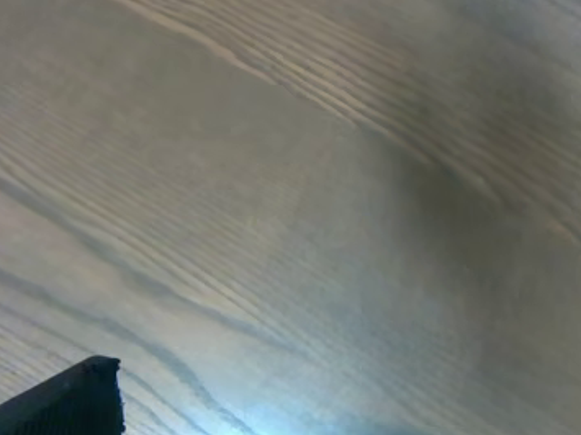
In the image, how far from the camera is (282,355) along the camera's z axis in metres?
0.413

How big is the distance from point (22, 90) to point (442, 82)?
1.191ft

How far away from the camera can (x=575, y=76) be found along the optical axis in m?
0.437

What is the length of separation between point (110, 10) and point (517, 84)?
14.57 inches

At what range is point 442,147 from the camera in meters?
0.435

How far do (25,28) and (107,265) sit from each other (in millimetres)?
232

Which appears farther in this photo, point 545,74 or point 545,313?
point 545,74

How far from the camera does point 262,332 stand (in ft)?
1.373

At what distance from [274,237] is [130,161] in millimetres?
138

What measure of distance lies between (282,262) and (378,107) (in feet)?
0.509

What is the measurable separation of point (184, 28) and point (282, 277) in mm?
240

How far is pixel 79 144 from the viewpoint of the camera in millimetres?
469

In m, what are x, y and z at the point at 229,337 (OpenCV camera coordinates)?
(-0.045, 0.092, 0.420)

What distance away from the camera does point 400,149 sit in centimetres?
43.9

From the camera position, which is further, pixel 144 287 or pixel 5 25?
pixel 5 25

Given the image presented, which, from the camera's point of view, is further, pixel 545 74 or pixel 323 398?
pixel 545 74

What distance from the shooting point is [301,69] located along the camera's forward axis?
46.4 cm

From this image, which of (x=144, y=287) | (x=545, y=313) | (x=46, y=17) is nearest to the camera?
(x=545, y=313)

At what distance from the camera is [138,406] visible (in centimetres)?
41.7

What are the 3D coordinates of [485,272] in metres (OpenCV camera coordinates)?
(0.155, 0.044, 0.410)

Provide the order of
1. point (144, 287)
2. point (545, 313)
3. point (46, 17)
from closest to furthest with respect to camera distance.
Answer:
point (545, 313), point (144, 287), point (46, 17)

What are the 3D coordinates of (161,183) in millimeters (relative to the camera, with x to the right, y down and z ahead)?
(-104, -28, 454)

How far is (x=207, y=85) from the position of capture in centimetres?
46.9
